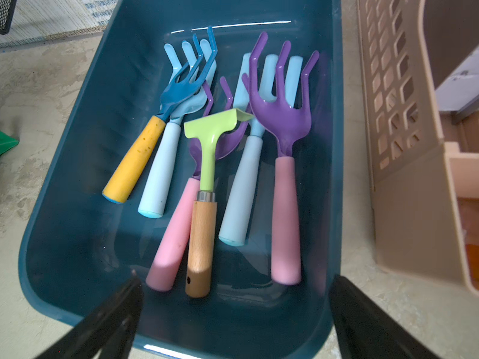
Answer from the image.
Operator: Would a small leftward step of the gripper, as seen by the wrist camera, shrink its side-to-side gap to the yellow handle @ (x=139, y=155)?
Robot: Yes
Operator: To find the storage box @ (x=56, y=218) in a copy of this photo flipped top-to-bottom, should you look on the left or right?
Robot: Left
